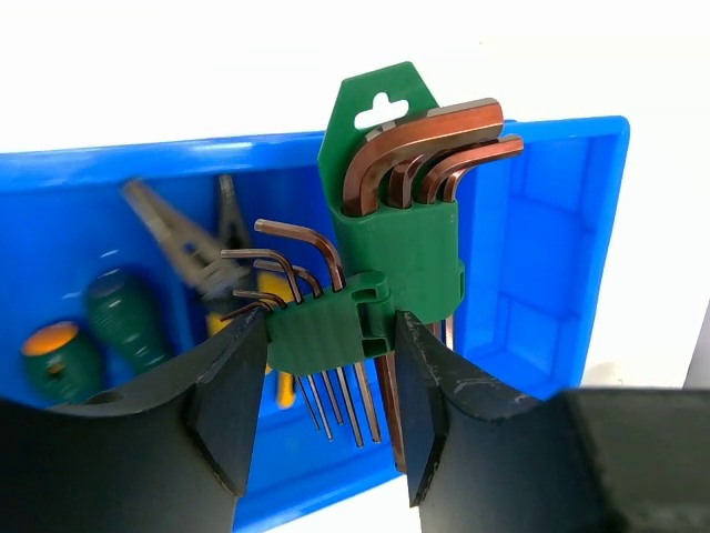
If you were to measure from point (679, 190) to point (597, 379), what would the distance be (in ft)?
0.71

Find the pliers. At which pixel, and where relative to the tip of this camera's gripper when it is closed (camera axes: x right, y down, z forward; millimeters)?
(183, 238), offset (-58, -29, 20)

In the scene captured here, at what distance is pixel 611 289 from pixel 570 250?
19.9 cm

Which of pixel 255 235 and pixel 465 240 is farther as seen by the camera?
pixel 465 240

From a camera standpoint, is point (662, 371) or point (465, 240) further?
point (662, 371)

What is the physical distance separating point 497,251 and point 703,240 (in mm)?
319

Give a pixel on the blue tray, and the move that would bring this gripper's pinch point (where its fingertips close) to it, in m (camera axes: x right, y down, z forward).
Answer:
(555, 167), offset (0.144, -0.085, 0.137)

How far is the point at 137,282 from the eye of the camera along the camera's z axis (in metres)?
0.22

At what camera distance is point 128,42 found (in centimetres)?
20.2

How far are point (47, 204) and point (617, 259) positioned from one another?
470 mm

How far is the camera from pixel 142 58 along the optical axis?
0.21m

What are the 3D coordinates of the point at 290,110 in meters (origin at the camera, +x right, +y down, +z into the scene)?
(-0.032, -0.090, 0.243)

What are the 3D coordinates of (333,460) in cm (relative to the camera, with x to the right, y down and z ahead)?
(-0.8, 11.5, 26.3)

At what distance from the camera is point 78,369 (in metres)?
0.21

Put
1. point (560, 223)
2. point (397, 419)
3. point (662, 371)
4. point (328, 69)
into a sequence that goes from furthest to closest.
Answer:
point (662, 371) → point (560, 223) → point (328, 69) → point (397, 419)

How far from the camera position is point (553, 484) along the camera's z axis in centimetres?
4.0

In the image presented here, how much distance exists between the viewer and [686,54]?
0.37 meters

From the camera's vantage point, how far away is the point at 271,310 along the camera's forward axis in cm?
15.5

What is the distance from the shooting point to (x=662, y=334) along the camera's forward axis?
20.43 inches
